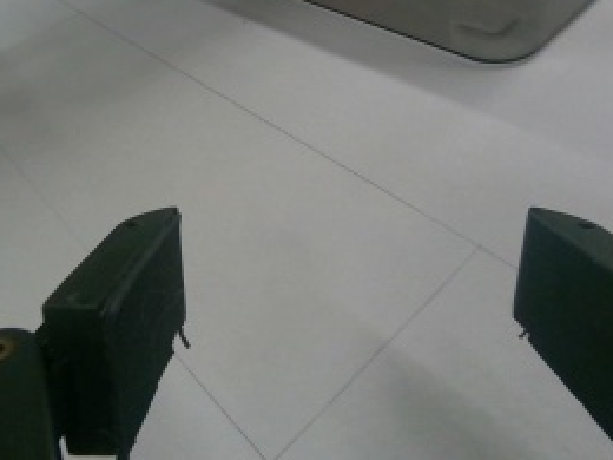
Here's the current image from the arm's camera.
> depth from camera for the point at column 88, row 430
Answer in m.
0.070 metres
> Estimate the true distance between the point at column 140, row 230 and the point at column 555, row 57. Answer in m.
0.199 metres
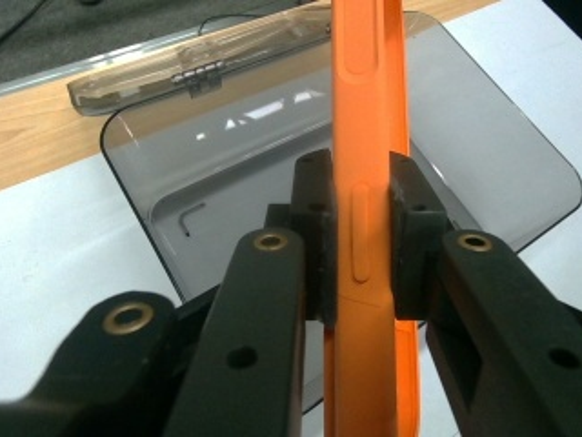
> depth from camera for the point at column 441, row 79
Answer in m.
0.302 metres
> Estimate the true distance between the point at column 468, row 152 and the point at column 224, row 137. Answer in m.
0.213 metres
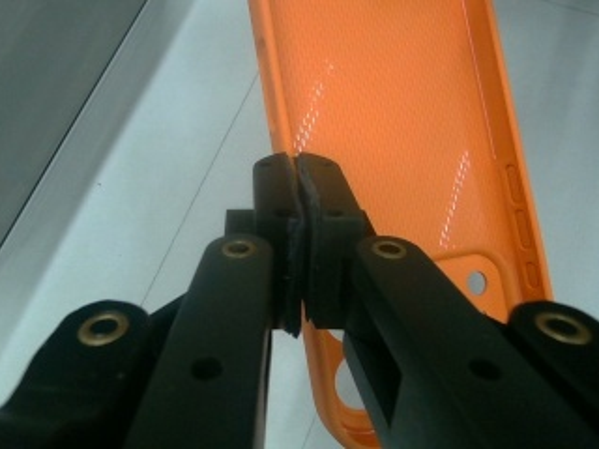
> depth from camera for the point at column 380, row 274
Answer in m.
0.071 metres
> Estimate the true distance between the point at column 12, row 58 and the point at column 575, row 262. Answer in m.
0.310 metres
